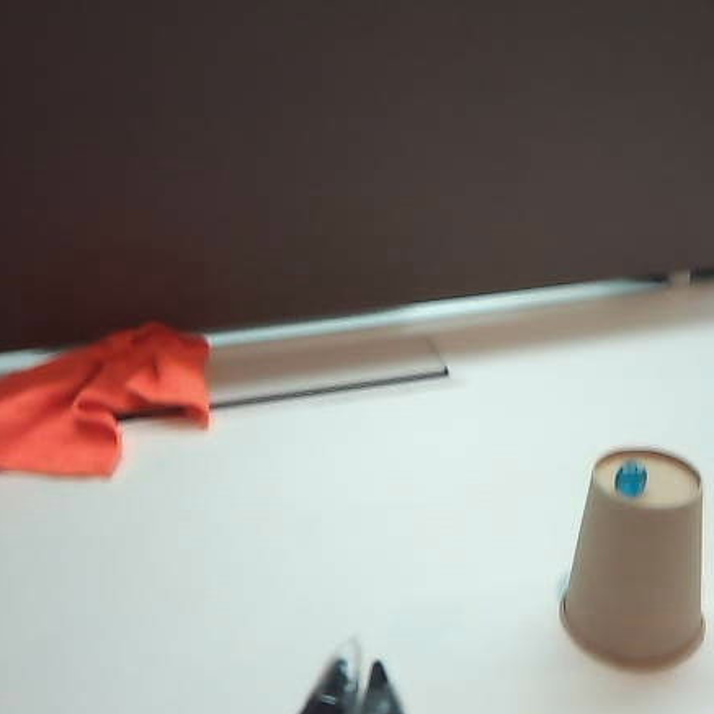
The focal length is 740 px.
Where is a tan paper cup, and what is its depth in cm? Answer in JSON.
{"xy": [634, 561], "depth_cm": 35.6}
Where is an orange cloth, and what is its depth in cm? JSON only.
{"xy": [62, 401], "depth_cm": 62.2}
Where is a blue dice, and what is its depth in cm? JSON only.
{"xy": [631, 481], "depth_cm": 36.1}
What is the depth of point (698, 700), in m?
0.363
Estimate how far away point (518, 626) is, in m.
0.408
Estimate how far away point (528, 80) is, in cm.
69.3
